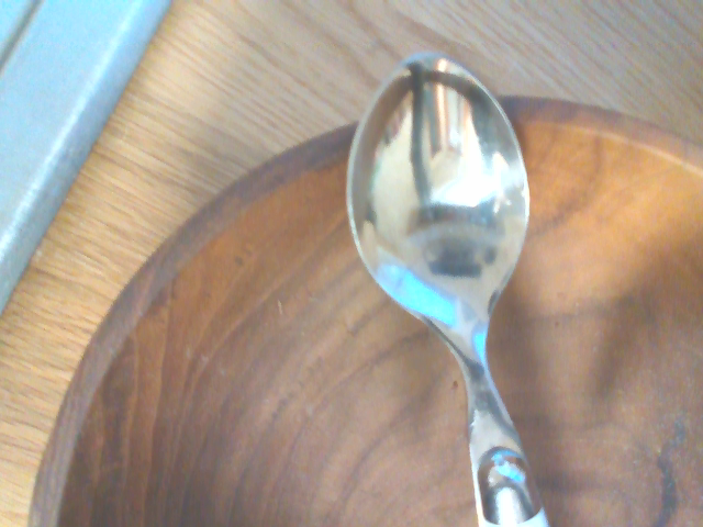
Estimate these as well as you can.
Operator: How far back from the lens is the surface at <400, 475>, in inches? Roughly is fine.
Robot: 7 in
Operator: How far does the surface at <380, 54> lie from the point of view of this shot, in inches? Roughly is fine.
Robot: 7 in
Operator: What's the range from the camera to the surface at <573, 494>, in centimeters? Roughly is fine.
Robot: 17 cm
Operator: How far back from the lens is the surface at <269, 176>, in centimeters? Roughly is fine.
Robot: 12 cm
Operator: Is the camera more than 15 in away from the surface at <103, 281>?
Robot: no
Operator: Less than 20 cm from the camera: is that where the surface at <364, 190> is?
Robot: yes
